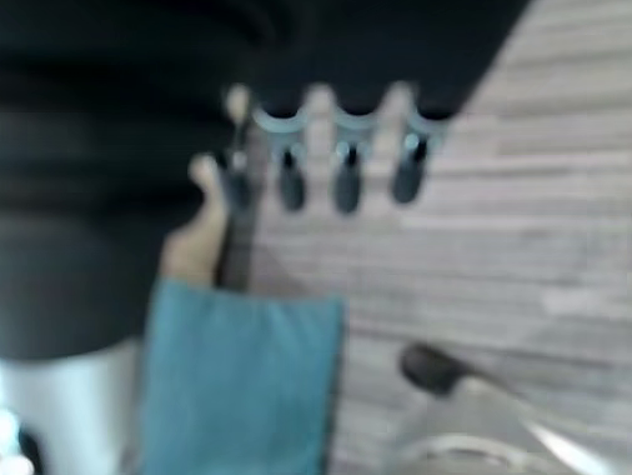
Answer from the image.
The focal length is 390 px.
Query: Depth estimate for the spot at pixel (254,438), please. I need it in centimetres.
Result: Looks like 46.8 cm.
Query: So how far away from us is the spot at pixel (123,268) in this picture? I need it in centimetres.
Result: That's 8.0 cm.
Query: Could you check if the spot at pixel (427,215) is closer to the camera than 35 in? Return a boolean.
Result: True
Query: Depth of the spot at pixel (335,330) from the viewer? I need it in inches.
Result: I'd estimate 23.2 in.
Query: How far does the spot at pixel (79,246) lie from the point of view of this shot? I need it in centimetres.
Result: Roughly 7.2 cm from the viewpoint.
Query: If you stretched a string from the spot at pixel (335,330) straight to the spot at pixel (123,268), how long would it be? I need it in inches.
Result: About 20.9 in, straight-line.
